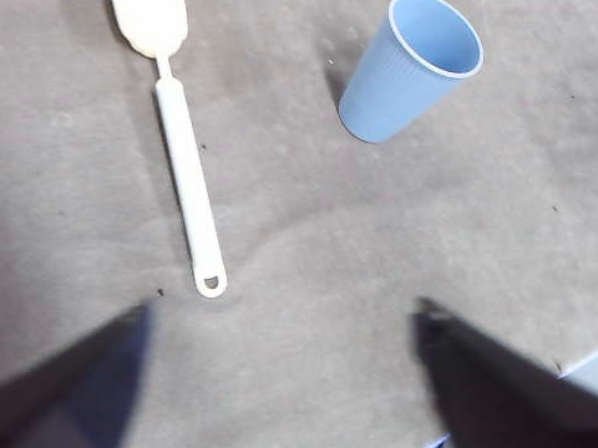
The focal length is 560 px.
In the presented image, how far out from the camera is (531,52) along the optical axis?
2.220 ft

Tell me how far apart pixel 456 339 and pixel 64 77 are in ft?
1.225

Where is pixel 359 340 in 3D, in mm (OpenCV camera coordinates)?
(42, 81, 398)

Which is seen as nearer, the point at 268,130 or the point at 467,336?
the point at 467,336

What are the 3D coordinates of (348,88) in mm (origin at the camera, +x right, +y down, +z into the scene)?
(42, -115, 477)

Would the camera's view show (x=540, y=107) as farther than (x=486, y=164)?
Yes

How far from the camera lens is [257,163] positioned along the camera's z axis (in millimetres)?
434

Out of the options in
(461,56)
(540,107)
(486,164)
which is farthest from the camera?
(540,107)

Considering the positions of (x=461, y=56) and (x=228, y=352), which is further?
(x=461, y=56)

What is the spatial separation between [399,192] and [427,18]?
141 mm

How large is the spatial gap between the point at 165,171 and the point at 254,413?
17.5 centimetres

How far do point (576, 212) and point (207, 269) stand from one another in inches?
15.38

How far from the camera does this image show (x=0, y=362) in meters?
0.300

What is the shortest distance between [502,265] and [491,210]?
0.055m

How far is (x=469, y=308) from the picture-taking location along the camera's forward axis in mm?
453

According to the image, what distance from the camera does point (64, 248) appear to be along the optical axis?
343 millimetres

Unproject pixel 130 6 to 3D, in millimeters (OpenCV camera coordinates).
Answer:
(-121, -156, 400)

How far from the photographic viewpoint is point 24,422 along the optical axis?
0.080 m

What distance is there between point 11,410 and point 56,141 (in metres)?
0.325

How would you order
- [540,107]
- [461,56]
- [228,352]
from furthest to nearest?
[540,107] > [461,56] > [228,352]

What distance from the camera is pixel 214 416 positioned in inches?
13.17

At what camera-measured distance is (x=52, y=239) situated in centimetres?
34.2

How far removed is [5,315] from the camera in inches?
12.27
